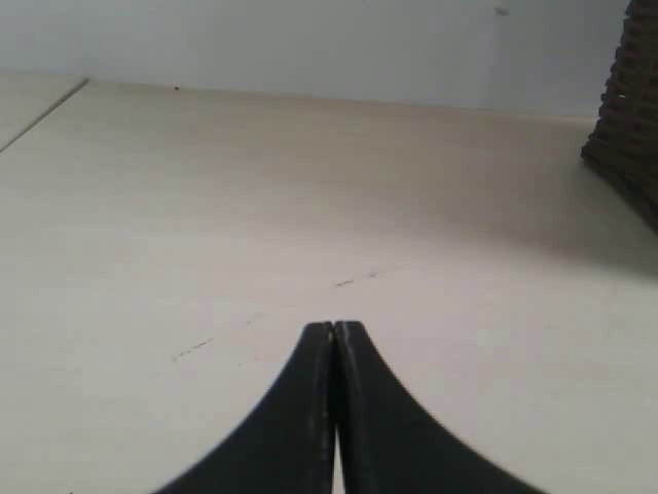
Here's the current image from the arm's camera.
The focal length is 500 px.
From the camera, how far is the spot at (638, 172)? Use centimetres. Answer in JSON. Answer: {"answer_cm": 46.8}
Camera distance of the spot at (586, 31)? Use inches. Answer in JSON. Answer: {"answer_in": 23.3}
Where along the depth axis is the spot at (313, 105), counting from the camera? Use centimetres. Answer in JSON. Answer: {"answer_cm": 64.5}
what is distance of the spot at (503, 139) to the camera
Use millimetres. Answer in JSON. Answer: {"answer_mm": 595}
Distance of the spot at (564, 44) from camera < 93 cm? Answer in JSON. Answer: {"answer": true}
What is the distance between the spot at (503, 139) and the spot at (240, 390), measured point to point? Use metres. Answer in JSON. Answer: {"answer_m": 0.438}
